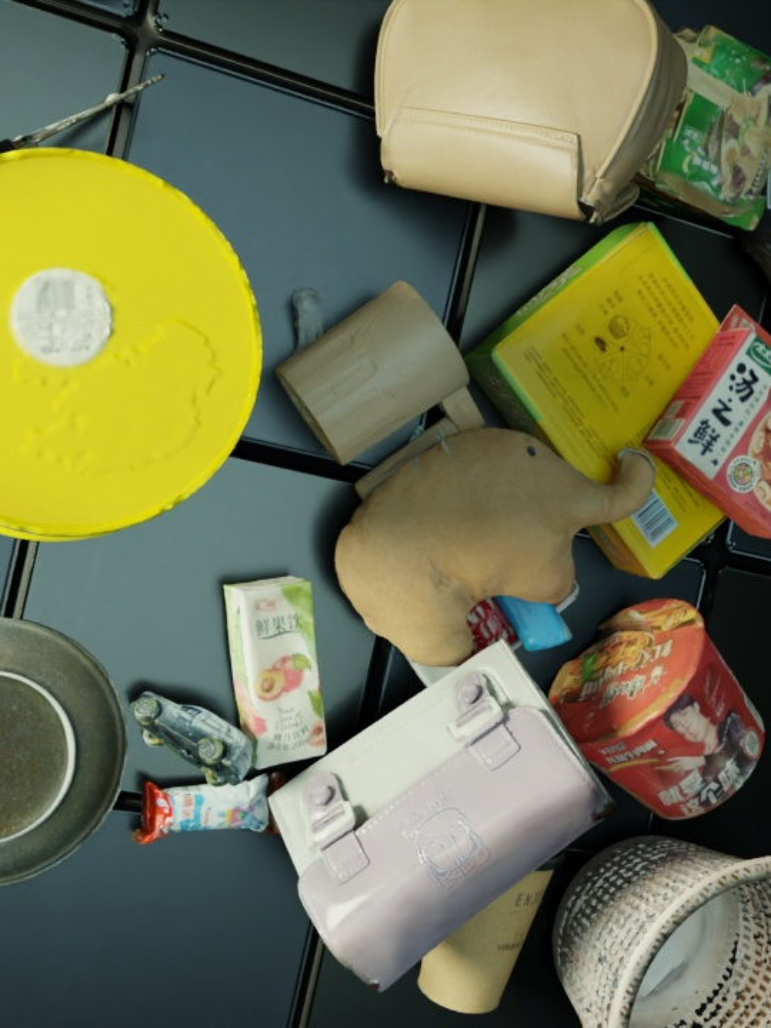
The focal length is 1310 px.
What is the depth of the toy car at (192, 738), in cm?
86.2
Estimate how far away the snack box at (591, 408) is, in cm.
95.4
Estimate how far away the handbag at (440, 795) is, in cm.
86.2
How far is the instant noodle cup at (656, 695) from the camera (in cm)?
95.1
